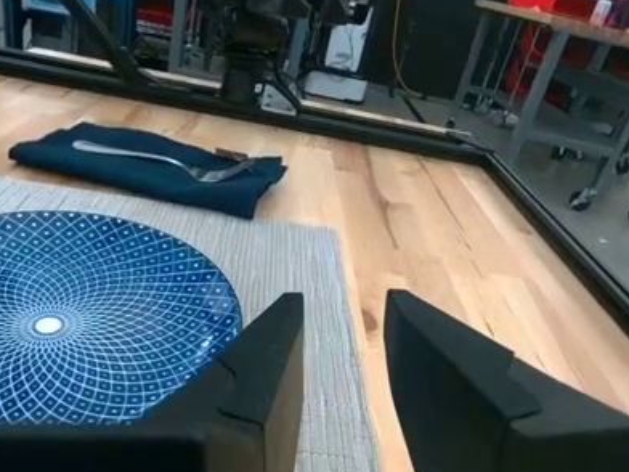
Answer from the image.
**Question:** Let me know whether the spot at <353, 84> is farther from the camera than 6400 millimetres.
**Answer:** No.

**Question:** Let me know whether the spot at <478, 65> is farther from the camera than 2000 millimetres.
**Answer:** Yes.

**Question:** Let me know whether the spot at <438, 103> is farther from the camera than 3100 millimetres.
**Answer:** Yes.

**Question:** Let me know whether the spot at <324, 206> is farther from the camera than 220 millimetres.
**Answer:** Yes.

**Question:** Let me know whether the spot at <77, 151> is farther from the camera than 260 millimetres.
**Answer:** Yes.

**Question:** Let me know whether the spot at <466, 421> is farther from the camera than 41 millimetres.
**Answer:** Yes.

